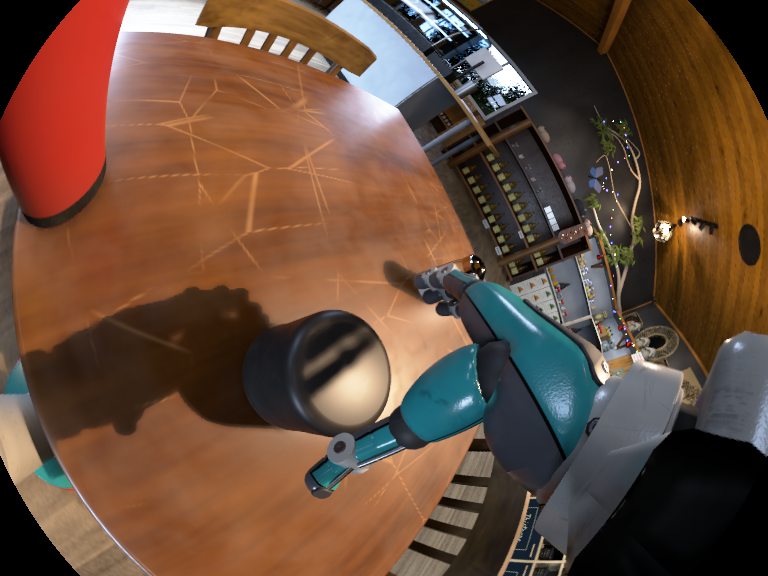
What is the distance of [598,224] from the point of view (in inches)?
120.23

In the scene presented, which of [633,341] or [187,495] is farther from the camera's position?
[633,341]

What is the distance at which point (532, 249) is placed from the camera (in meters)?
3.417

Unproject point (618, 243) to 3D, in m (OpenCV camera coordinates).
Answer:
(4.186, -0.794, 3.076)

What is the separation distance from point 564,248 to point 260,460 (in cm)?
488.1

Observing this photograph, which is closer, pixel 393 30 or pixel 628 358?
pixel 393 30

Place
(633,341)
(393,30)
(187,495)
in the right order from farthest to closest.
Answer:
(633,341), (393,30), (187,495)

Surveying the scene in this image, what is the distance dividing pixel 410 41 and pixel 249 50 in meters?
2.383

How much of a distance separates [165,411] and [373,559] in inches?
8.43

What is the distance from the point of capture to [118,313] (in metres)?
0.085

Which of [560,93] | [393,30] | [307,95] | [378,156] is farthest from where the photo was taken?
[560,93]

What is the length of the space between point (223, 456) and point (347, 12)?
3.528m

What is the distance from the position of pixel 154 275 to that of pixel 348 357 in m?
0.130

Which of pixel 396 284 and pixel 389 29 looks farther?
pixel 389 29

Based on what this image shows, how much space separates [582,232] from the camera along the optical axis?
286.2 cm

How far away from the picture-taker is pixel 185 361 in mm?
111

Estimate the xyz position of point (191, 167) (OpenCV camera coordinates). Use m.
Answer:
(-0.149, -0.094, 0.140)

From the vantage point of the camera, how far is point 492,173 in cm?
338.1

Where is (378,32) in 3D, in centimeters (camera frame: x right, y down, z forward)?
(-5.5, -254.7, 159.2)

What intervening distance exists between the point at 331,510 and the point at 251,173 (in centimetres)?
28.3

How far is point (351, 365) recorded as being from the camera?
12.2cm

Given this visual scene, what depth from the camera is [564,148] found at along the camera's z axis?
3079 mm

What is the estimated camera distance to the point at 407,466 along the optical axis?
20.6cm
